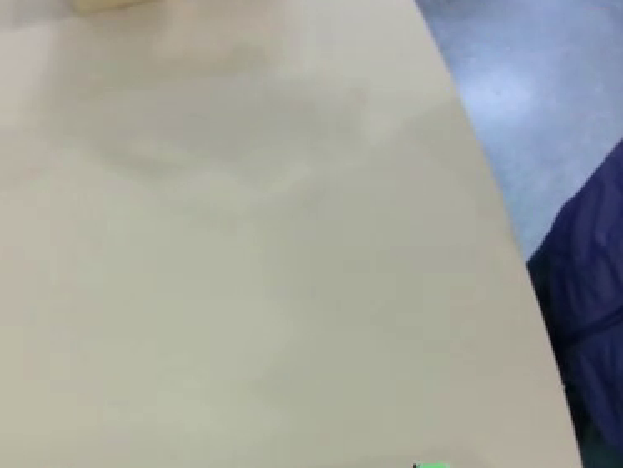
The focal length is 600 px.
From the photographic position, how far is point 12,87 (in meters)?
0.586

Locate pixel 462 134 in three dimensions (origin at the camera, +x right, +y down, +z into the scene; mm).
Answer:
(150, -101, 590)

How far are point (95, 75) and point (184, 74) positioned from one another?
9.4 cm

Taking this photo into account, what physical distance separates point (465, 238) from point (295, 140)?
18.0cm

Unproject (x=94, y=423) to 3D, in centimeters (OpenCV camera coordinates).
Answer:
(-16.8, 14.6, 43.3)

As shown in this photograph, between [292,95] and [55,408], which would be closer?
[55,408]

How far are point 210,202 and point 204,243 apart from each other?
0.136 feet

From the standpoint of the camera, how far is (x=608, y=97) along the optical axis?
1920 mm

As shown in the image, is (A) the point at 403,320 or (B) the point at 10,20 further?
(B) the point at 10,20

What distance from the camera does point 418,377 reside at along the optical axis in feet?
1.548

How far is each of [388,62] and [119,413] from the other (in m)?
0.438

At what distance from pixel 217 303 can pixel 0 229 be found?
0.218 meters

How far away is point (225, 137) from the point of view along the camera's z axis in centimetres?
56.6

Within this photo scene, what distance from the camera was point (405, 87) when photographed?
0.612 meters

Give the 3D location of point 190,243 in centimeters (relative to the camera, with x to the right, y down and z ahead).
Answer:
(-10.3, 0.8, 51.1)

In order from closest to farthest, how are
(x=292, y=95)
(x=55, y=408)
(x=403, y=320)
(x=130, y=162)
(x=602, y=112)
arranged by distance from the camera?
(x=55, y=408) → (x=403, y=320) → (x=130, y=162) → (x=292, y=95) → (x=602, y=112)

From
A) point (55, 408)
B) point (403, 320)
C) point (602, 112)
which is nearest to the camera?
point (55, 408)

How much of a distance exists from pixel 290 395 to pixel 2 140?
0.381 m

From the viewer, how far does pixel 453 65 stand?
73.92 inches

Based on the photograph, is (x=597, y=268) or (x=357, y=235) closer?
(x=357, y=235)

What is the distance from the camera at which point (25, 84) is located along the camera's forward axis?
0.589 metres

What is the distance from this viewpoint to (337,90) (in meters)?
0.603

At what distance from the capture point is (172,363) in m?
0.461
